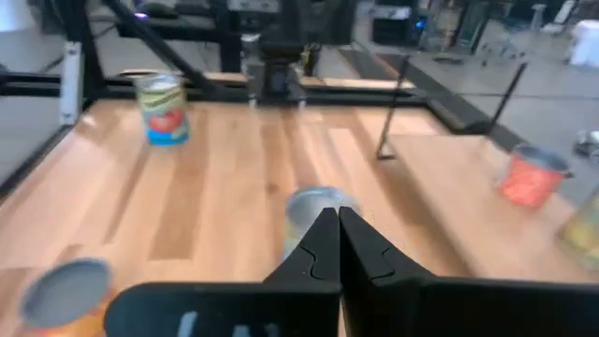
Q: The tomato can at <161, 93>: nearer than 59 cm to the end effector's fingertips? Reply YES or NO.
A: YES
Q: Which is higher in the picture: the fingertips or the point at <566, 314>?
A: the fingertips
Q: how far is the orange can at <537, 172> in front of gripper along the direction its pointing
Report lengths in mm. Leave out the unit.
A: 250
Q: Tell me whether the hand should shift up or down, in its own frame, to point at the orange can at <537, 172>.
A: down
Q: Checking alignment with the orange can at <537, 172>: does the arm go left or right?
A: right
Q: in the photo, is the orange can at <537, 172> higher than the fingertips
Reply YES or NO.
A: YES
